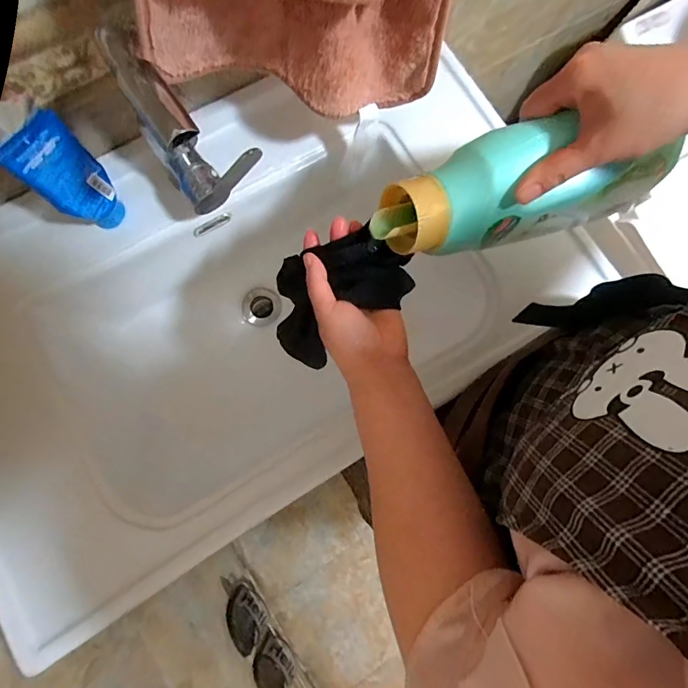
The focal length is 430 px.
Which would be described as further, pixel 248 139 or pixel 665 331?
pixel 248 139

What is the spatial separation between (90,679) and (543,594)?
1.912 feet

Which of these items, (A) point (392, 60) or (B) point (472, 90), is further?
(B) point (472, 90)

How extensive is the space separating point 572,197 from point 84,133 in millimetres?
524

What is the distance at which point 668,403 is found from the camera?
7.62 inches

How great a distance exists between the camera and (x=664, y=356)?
0.702ft

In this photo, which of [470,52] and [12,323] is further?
[470,52]

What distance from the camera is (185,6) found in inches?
12.96

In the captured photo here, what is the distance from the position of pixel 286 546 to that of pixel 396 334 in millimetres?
1031

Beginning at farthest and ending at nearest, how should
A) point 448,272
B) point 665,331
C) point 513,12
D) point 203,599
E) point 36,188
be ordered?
point 203,599
point 513,12
point 448,272
point 36,188
point 665,331

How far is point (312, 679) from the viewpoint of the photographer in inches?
45.81

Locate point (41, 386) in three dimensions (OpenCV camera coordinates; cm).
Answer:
(-37.8, 5.3, 53.5)

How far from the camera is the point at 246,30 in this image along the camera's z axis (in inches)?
16.23

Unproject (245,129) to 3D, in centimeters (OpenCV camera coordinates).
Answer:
(-12.9, -28.1, 56.1)

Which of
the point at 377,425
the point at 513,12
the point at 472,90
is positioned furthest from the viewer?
the point at 513,12

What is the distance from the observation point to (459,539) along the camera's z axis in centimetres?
29.7

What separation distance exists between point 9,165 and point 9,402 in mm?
276

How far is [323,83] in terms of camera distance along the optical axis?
427 mm

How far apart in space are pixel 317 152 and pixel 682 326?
474 millimetres

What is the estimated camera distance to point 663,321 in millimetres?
232

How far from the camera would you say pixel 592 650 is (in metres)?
0.157

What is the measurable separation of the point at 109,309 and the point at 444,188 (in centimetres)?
48.7

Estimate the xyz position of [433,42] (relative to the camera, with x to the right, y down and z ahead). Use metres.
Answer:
(0.089, -0.298, 0.425)
